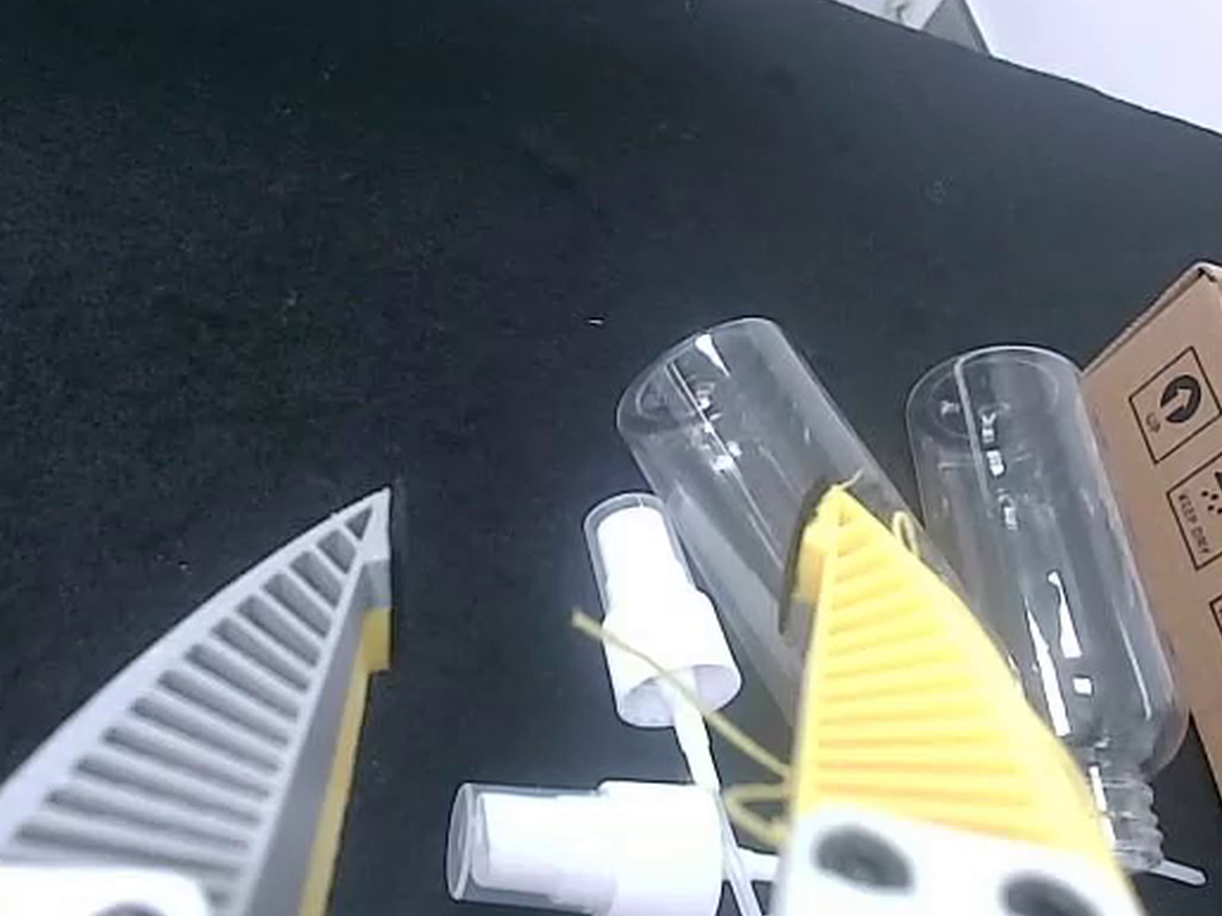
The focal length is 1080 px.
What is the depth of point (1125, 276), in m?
0.36
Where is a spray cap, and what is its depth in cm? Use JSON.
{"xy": [618, 853], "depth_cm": 16.9}
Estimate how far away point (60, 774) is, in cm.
8.4
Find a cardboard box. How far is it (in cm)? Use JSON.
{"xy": [1194, 395], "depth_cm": 26.5}
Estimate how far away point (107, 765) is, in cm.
8.6
